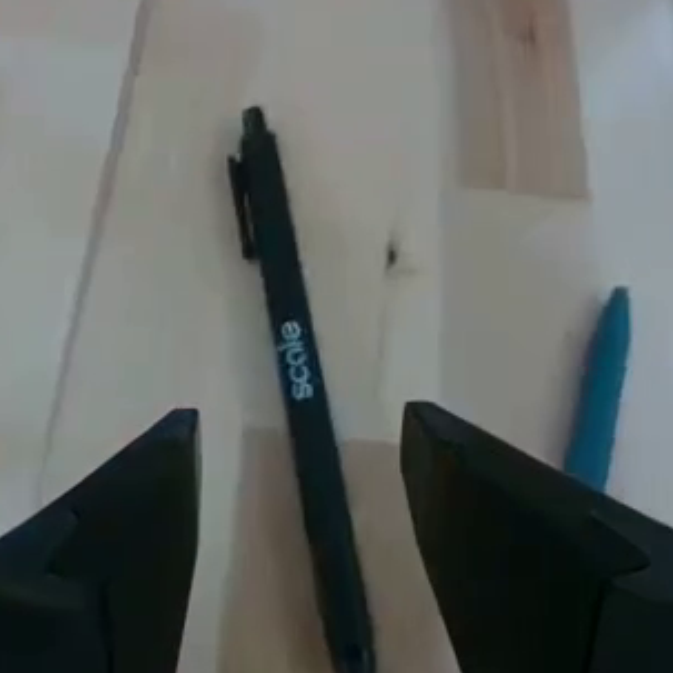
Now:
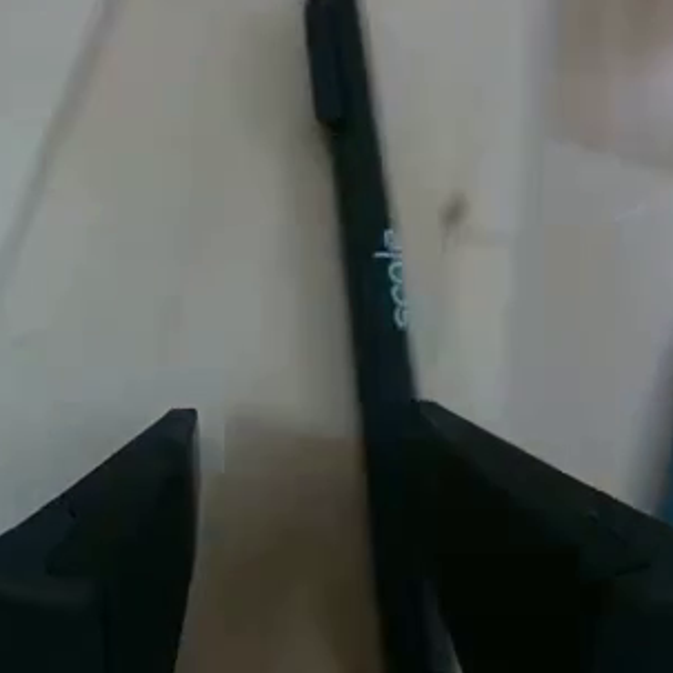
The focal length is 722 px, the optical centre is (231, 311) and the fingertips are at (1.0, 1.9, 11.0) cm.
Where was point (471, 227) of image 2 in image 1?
[404, 263]
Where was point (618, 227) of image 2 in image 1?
[520, 248]
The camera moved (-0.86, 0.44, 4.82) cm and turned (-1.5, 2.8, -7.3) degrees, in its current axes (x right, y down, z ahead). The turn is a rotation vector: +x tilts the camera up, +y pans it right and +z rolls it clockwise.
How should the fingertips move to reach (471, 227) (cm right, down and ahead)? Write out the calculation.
Same point in image 1: (404, 263)
Lens distortion: small
Corrected for the turn = (404, 263) rotated by (1.5, -2.8, 7.3) degrees = (373, 265)
Disparity in x = 373 - 471 = -98 px
Pixels from centre = 373 - 231 = 142 px
Depth = (focal length * move right - pixels from centre * move ahead) / disparity = (722 * (-0.86) - 142 * 4.82) / (-98) = (-620.92 - 684.44) / (-98) = -1305.36 / (-98) = 13.3 cm
Right of the camera = (x - centre x) * depth / focal length = (471 - 231) * 13.3 / 722 = 4.4 cm
Down from the camera = (y - centre y) * depth / focal length = (227 - 311) * 13.3 / 722 = -1.5 cm
From the fingertips = (right, down, depth) - fingertips = (4.4, -1.5, 13.3) - (1.0, 1.9, 11.0) = (3.4, -3.4, 2.3) cm
Would the fingertips close on that exact spot? no
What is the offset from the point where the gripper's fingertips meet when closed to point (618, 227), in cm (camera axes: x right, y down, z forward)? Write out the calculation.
Same point in image 1: (520, 248)
Lens distortion: small
Corrected for the turn = (520, 248) rotated by (1.5, -2.8, 7.3) degrees = (487, 265)
Disparity in x = 487 - 618 = -131 px
Pixels from centre = 487 - 231 = 256 px
Depth = (focal length * move right - pixels from centre * move ahead) / disparity = (722 * (-0.86) - 256 * 4.82) / (-131) = (-620.92 - 1233.92) / (-131) = -1854.84 / (-131) = 14.2 cm
Right of the camera = (x - centre x) * depth / focal length = (618 - 231) * 14.2 / 722 = 7.6 cm
Down from the camera = (y - centre y) * depth / focal length = (227 - 311) * 14.2 / 722 = -1.7 cm
From the fingertips = (right, down, depth) - fingertips = (7.6, -1.7, 14.2) - (1.0, 1.9, 11.0) = (6.6, -3.6, 3.2) cm
Would the fingertips close on that exact spot? no
